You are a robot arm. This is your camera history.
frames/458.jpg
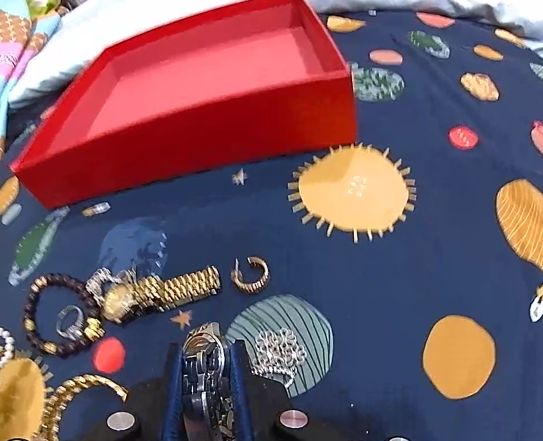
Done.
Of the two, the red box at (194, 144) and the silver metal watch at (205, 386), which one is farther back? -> red box
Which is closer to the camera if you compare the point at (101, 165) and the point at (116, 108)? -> point at (101, 165)
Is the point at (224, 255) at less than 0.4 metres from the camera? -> Yes.
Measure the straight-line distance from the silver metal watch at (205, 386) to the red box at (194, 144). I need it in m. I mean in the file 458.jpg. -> 0.146
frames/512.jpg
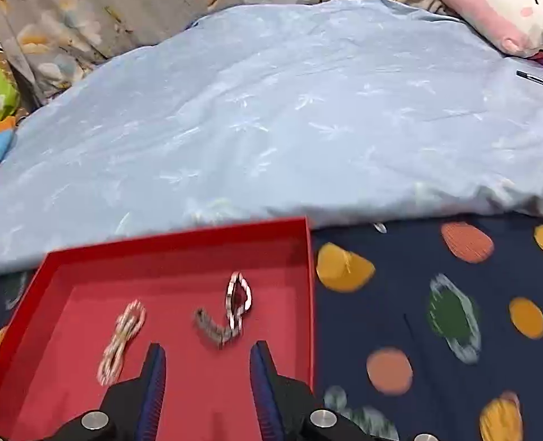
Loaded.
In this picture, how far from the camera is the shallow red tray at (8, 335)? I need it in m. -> 0.211
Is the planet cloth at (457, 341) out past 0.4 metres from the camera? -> No.
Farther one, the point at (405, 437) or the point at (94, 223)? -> point at (94, 223)
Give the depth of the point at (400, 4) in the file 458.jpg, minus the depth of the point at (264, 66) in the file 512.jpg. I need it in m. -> -0.245
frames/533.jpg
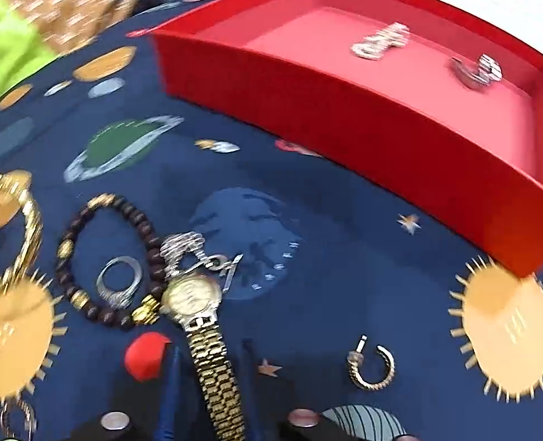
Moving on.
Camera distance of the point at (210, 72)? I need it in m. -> 0.180
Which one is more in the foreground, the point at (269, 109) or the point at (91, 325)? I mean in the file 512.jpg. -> point at (91, 325)
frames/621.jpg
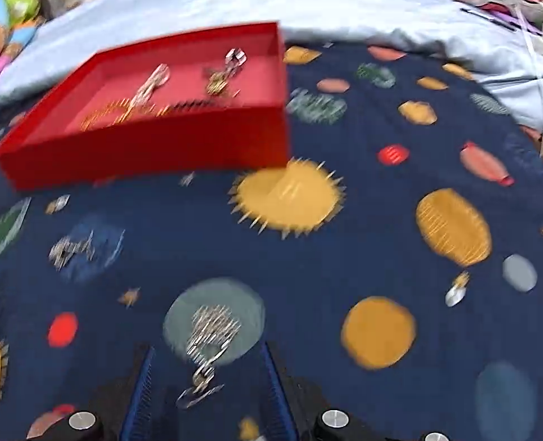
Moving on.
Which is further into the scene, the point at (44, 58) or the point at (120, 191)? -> point at (44, 58)
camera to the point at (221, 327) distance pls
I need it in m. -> 0.161
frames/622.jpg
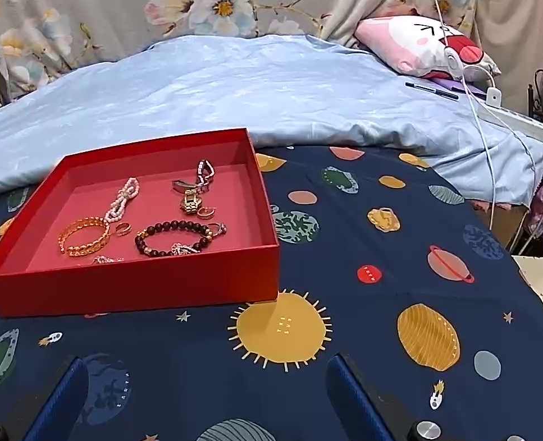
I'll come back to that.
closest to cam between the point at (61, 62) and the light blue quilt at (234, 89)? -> light blue quilt at (234, 89)
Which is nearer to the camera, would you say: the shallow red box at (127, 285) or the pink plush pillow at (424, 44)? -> shallow red box
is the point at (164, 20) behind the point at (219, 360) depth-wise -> Yes.
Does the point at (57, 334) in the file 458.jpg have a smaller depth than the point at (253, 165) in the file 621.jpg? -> Yes.
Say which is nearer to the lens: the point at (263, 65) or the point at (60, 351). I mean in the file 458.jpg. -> point at (60, 351)
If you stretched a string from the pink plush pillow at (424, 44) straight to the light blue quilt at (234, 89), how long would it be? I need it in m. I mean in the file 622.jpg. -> 0.606
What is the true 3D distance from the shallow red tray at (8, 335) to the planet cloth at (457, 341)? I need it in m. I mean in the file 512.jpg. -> 0.341
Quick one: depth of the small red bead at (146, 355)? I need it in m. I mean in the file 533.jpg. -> 0.120
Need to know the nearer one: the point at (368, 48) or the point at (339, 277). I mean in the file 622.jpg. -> point at (339, 277)
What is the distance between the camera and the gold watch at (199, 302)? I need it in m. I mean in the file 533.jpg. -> 0.127
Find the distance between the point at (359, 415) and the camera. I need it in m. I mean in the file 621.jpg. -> 0.128
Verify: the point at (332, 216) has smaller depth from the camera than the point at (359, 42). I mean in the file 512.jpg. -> Yes.
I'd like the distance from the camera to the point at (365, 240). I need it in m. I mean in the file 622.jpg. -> 0.312
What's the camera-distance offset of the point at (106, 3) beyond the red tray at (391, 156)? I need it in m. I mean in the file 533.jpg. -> 0.197
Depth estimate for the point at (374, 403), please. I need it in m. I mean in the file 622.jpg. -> 0.082
